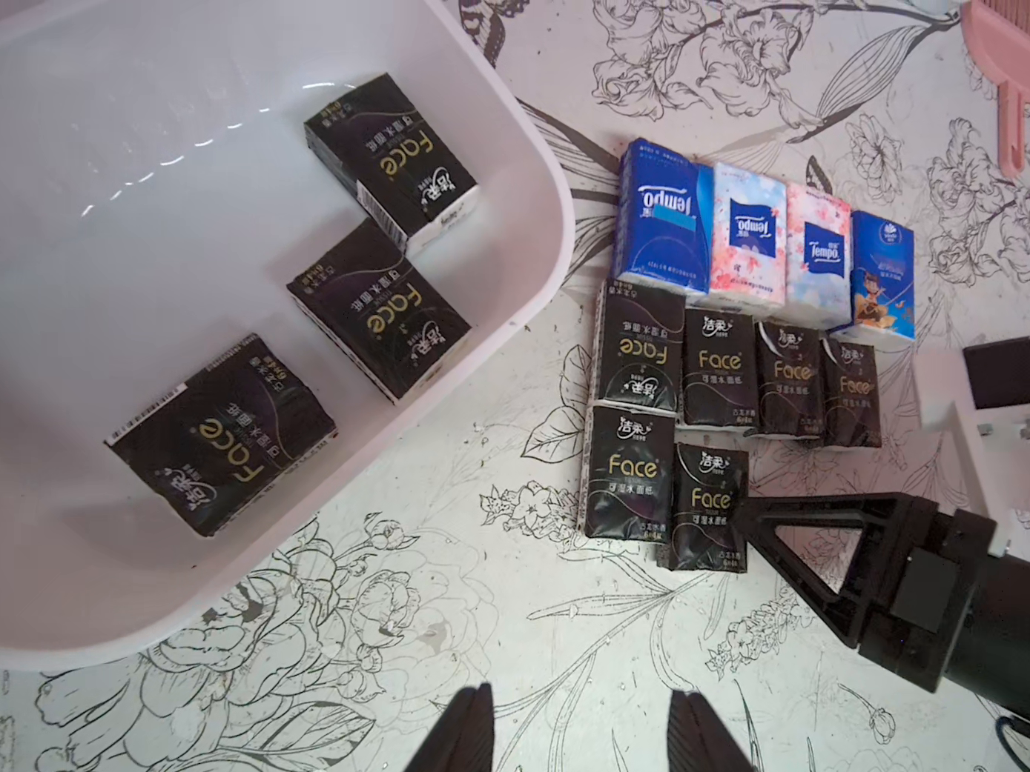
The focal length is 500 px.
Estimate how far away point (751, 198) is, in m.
0.289
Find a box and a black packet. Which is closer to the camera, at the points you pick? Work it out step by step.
Box: pixel (387, 155), depth: about 22.4 cm
Black packet: pixel (239, 424), depth: about 19.4 cm
Depths: 19.4 < 22.4
Closer to the camera: black packet
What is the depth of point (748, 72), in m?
0.335
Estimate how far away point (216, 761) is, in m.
0.203
